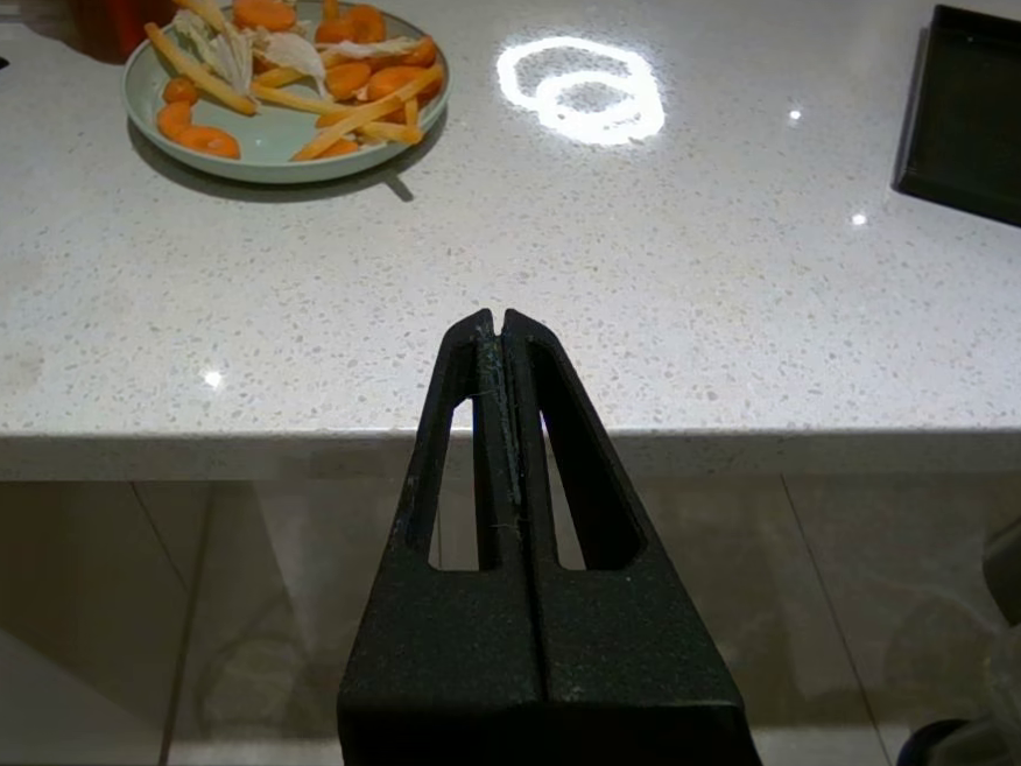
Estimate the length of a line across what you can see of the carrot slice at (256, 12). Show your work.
Physical size ≈ 3.9 cm
Edges: (232, 12), (295, 12)
Size in pixels = 295 - 232 = 63 px
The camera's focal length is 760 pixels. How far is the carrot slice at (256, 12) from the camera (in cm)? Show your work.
Depth = focal length * physical size / size in pixels = 760 * 3.9 / 63 = 47.0 cm
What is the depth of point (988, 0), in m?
0.629
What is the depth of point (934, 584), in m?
1.217
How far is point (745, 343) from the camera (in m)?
0.365
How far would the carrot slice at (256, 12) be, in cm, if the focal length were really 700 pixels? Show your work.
Depth = focal length * physical size / size in pixels = 700 * 3.9 / 63 = 43.3 cm
